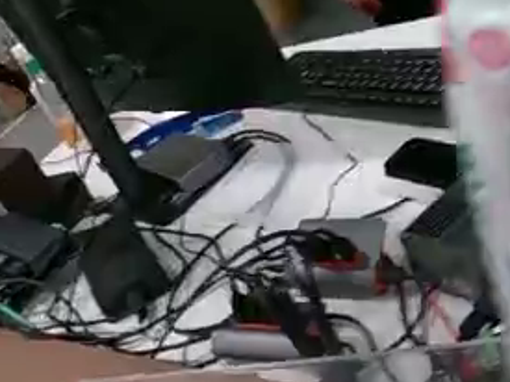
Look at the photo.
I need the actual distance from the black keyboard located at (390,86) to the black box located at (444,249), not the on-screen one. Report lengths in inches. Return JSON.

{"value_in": 15.9}

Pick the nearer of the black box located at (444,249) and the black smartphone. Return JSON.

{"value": "black box"}

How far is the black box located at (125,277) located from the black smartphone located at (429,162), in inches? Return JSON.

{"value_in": 13.3}

